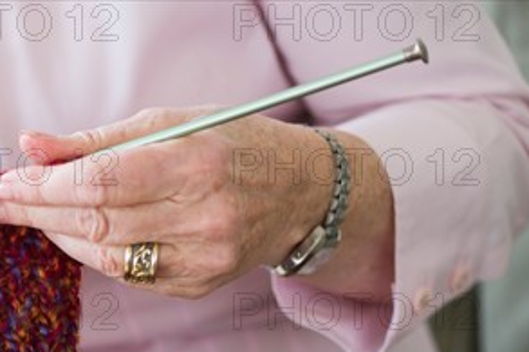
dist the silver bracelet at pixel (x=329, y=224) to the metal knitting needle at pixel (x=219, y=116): 11.6 centimetres
